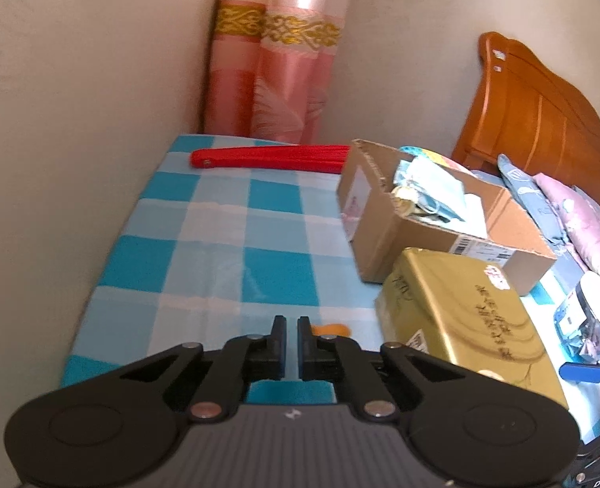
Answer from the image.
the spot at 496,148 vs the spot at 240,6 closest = spot at 240,6
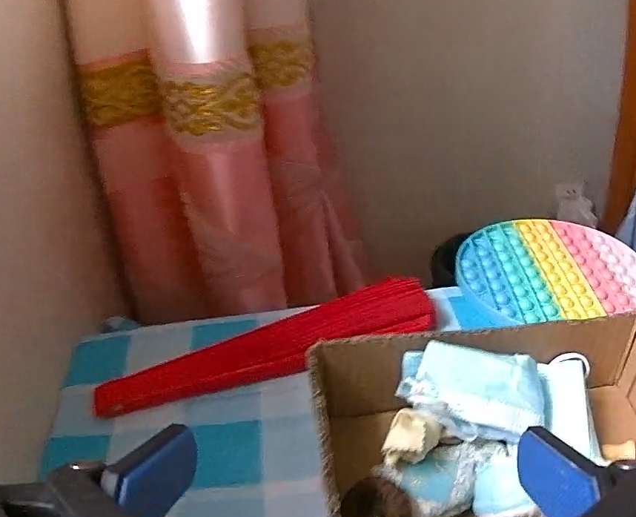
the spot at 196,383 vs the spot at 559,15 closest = spot at 196,383
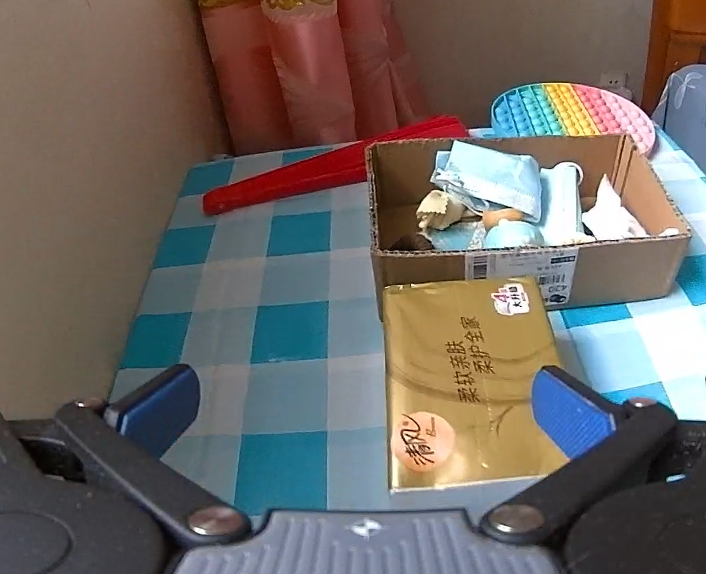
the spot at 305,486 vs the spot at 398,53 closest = spot at 305,486
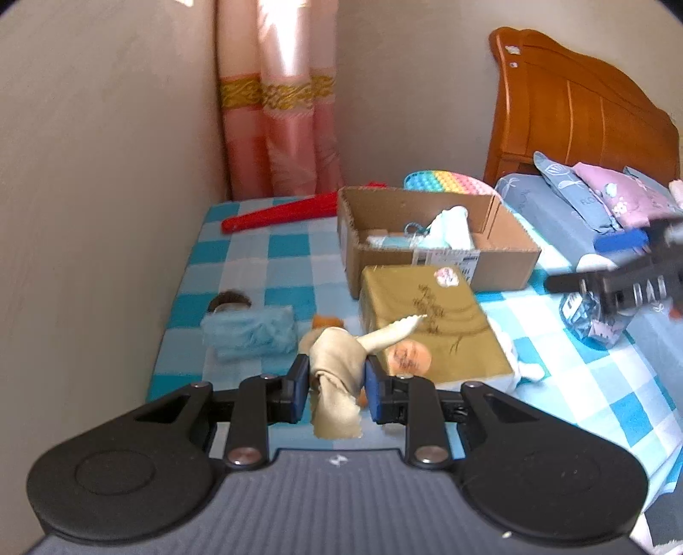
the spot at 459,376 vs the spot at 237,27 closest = spot at 459,376
